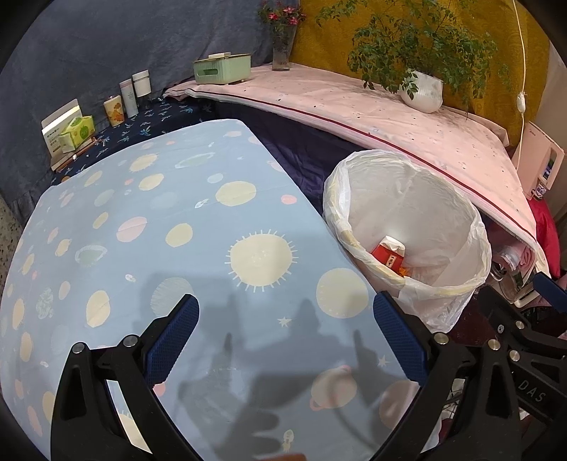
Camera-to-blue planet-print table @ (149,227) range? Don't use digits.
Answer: Twenty-four centimetres
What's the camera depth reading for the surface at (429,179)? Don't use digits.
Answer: Thirty centimetres
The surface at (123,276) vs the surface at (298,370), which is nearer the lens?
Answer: The surface at (298,370)
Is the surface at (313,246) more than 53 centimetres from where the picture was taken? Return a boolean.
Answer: False
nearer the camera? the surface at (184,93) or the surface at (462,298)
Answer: The surface at (462,298)
